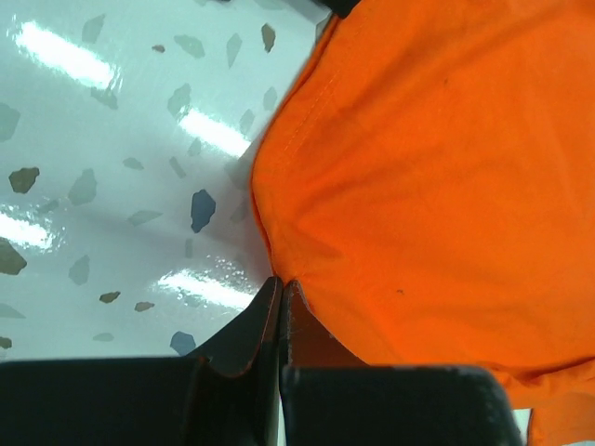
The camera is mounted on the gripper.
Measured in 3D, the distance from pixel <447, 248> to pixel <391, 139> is 88 mm.
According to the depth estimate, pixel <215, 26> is 166 mm from the camera.
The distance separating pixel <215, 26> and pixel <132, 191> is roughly 85 mm.
